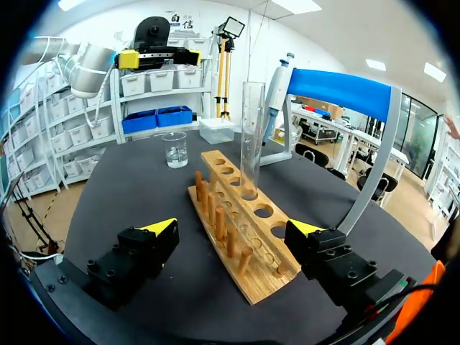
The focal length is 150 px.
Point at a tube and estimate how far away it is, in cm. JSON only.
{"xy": [253, 90], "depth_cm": 11.9}
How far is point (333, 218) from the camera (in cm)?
24.3
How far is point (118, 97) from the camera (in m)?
1.17
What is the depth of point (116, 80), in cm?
105.7
